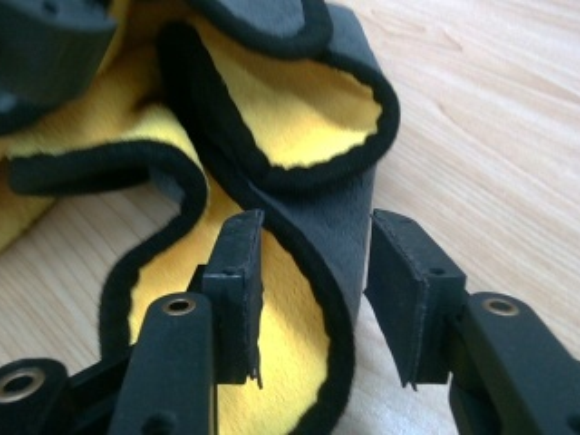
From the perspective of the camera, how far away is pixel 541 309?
5.37 inches

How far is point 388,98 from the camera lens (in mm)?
134

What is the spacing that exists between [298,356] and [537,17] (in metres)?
0.25

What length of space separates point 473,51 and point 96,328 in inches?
9.09

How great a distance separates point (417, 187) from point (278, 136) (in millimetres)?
67

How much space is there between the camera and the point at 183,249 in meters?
0.13

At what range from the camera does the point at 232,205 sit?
14.6cm

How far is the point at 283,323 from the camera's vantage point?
125 millimetres

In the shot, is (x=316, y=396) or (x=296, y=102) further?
(x=296, y=102)

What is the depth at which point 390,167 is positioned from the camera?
0.568 ft

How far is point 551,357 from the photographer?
0.179 ft

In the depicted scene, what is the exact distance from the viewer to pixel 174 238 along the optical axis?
0.425ft

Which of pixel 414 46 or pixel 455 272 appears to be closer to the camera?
pixel 455 272

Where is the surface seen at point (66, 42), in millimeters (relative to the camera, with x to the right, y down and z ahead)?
(-41, -32, 71)

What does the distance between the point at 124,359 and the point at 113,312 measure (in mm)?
55

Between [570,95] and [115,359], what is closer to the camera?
[115,359]

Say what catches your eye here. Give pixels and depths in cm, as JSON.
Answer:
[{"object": "cloth", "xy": [299, 100], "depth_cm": 14.0}]

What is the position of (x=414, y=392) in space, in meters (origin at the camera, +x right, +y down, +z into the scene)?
(0.038, 0.053, 0.119)
